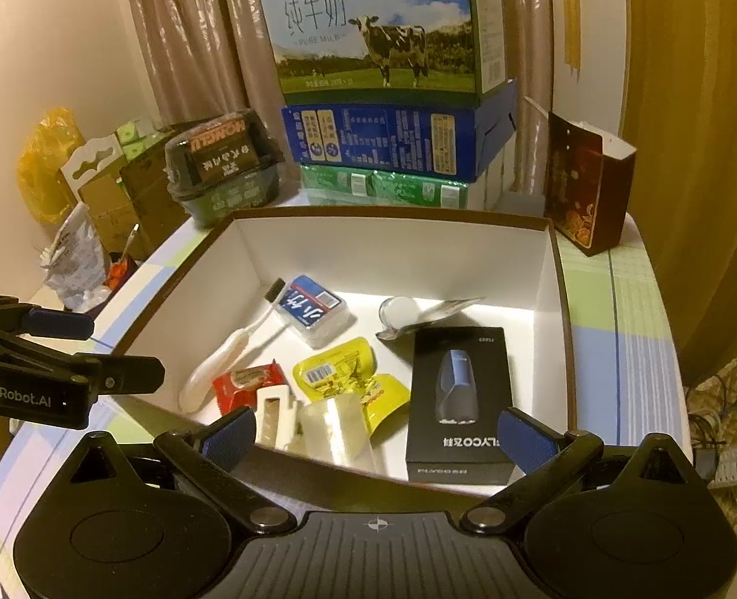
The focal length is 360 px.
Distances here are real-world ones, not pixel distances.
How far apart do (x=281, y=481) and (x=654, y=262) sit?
646 millimetres

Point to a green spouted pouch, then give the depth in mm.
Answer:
[414, 311], 334 mm

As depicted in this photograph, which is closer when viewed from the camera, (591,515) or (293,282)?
(591,515)

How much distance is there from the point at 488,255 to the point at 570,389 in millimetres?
173

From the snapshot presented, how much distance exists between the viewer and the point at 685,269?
1.519ft

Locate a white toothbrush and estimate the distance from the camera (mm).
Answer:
(223, 355), 346 mm

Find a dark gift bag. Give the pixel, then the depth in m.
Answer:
[583, 182], 0.350 m

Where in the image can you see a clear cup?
(336, 427)

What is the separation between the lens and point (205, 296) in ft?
1.146

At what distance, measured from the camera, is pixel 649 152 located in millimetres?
380

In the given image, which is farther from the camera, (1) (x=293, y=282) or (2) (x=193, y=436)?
(1) (x=293, y=282)

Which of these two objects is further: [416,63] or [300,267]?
[300,267]

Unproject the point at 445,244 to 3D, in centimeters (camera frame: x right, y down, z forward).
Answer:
(7.1, -5.1, 33.2)

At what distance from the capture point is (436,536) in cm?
5.0

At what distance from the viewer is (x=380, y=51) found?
31.6 centimetres

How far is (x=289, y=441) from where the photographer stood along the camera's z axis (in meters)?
0.271

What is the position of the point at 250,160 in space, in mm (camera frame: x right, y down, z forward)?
(-182, -217, 524)

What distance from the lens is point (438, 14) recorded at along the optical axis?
0.260 metres

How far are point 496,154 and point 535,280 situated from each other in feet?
0.665

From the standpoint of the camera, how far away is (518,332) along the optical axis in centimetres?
33.4

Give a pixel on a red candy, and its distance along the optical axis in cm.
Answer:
(244, 382), 31.4 cm

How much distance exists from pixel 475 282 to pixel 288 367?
20.0cm

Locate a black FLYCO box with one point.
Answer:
(461,398)
